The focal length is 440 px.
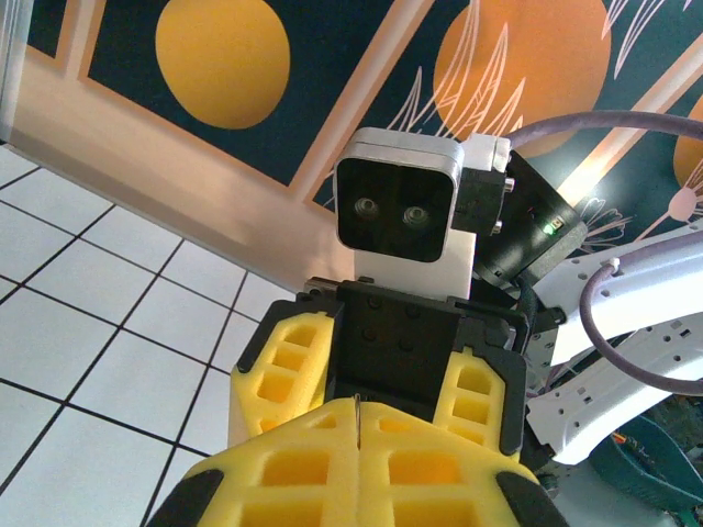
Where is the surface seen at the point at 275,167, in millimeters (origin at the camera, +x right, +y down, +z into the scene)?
(-111, -148, 651)

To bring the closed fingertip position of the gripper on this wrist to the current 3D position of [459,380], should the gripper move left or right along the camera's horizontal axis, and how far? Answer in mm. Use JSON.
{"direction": "right", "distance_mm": 36}

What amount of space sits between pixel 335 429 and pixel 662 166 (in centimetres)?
74.9

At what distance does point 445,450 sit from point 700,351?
1.364ft

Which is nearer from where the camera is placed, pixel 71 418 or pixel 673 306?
pixel 673 306

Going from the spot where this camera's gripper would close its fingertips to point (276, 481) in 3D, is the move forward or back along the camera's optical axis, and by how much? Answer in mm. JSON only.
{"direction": "back", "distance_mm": 21}

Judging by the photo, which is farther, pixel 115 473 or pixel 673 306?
pixel 115 473

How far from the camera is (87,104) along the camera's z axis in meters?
0.607

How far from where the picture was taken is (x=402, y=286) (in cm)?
19.4

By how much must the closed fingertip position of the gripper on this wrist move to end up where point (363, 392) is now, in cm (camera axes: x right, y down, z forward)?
(0.5, 2.1, 9.7)

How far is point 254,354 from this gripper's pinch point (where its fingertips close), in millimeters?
64

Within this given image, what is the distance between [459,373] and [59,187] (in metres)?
0.601

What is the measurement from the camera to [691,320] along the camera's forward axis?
1.247 ft

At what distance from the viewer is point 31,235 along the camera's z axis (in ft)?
1.570

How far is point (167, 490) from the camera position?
1.189ft

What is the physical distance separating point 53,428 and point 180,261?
26.8 cm

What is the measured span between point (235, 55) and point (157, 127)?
0.518ft

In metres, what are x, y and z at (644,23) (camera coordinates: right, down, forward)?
(0.369, -0.303, 0.538)

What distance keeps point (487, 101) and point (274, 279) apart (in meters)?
0.399

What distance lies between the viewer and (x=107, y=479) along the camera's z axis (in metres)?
0.344

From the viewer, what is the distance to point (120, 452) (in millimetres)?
364

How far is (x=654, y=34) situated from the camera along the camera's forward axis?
0.545m

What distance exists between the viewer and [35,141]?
2.084ft

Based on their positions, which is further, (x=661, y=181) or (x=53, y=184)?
(x=661, y=181)

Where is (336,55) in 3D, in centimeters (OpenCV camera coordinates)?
(-1.7, -27.6, 56.7)

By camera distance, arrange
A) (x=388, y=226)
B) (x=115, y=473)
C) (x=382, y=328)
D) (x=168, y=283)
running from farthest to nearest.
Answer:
1. (x=168, y=283)
2. (x=115, y=473)
3. (x=382, y=328)
4. (x=388, y=226)

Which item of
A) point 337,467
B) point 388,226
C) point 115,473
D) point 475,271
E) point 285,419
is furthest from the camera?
point 115,473
